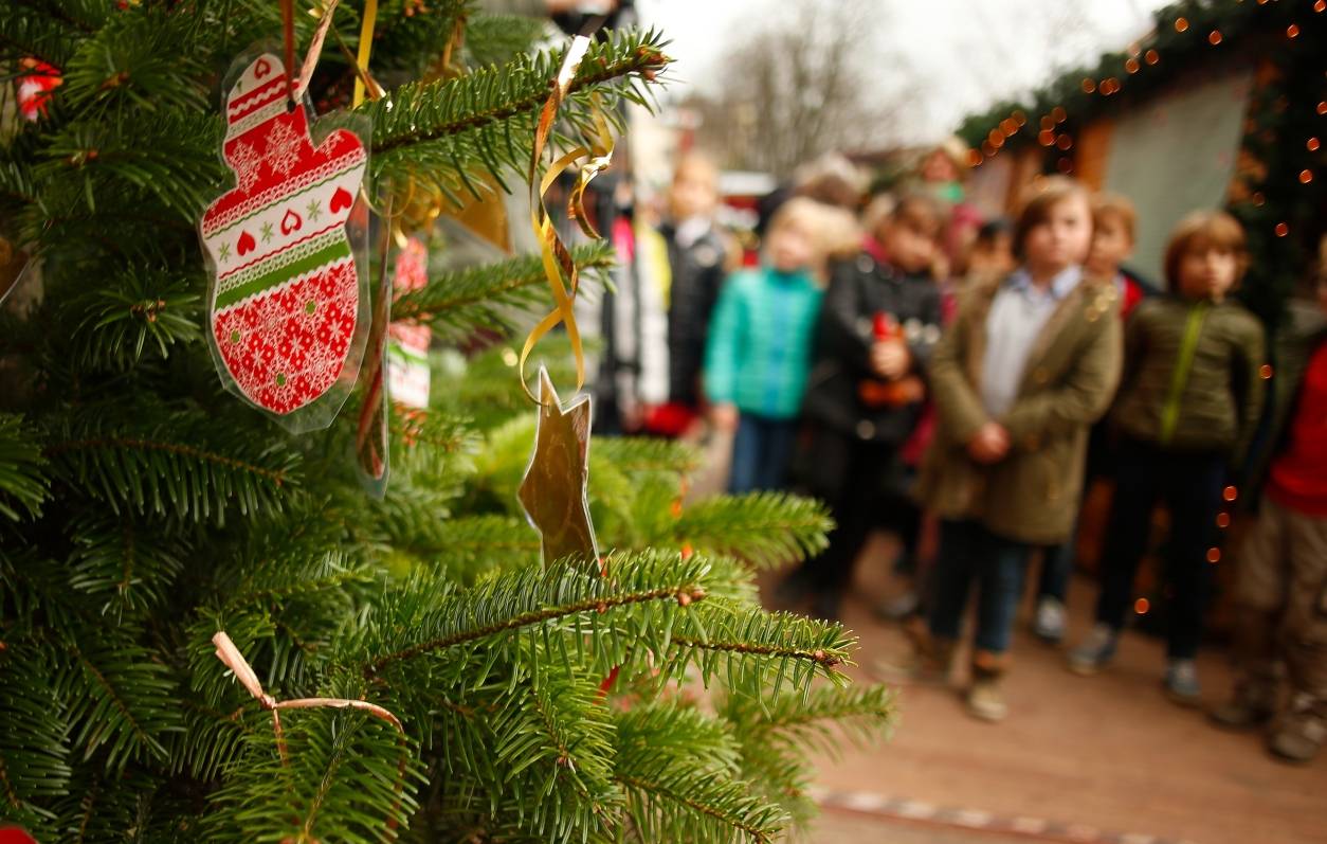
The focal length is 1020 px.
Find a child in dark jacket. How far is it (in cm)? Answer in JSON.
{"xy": [1177, 438], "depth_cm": 248.0}
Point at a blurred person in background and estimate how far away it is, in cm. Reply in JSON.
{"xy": [1015, 431], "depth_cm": 212.4}
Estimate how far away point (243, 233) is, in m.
0.584
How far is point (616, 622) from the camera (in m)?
0.494
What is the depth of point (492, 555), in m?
0.788
